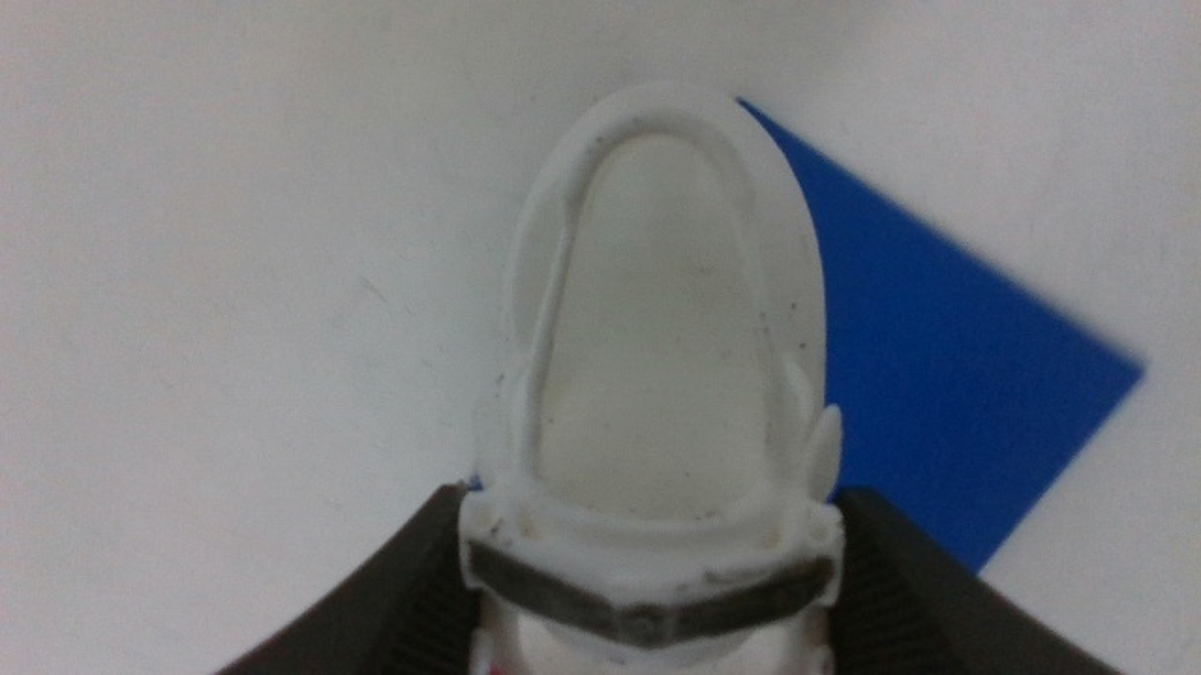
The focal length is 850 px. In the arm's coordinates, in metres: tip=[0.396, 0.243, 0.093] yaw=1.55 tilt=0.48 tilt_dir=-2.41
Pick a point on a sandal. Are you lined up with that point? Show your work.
Sandal: at (646, 405)
Where the gripper would land: (648, 561)
Gap right in the image ≈ -0.010 m
Gap up in the image ≈ 0.019 m
Image right, in the arm's axes = (cos(yaw), sin(yaw)) = (cos(1.55), sin(1.55)) = (0.021, 1.000)
Image up, in the arm's axes = (-sin(yaw), cos(yaw)) = (-1.000, 0.021)
Move = gap right * image right + gap up * image up = -0.010 * (0.021, 1.000) + 0.019 * (-1.000, 0.021) = (-0.019, -0.010) m
Target = tip + move = (0.396, 0.243) + (-0.019, -0.010) = (0.377, 0.233) m
Length of the move = sqrt((-0.019)^2 + (-0.010)^2) = 0.021 m
Lined up (within 0.02 m)? 0.021 >= 0.02, so no
